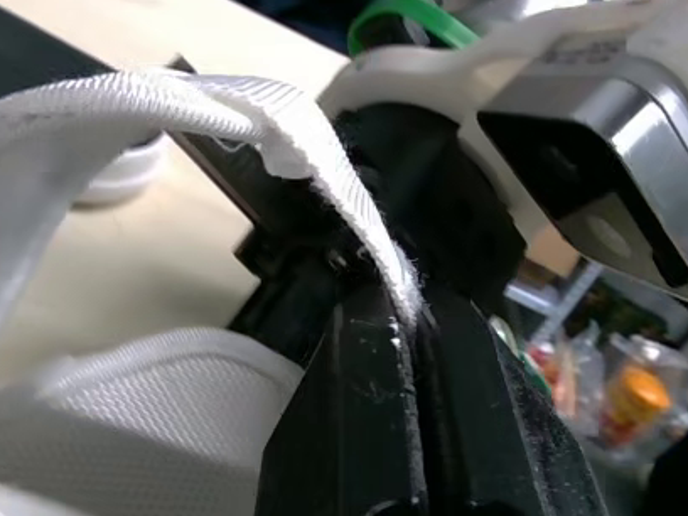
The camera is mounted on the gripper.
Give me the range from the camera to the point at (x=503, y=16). 6 in
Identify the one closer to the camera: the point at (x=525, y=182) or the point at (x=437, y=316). The point at (x=437, y=316)
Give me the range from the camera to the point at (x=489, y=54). 5 in
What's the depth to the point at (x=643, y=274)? 5 in
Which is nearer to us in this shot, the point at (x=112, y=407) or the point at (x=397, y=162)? The point at (x=112, y=407)
